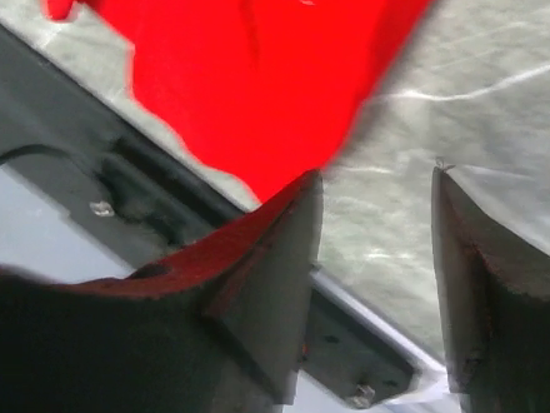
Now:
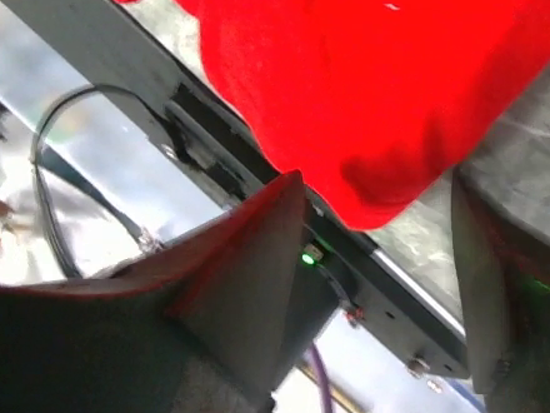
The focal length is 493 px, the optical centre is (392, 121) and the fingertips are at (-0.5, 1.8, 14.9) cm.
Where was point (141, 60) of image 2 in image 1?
[72, 117]
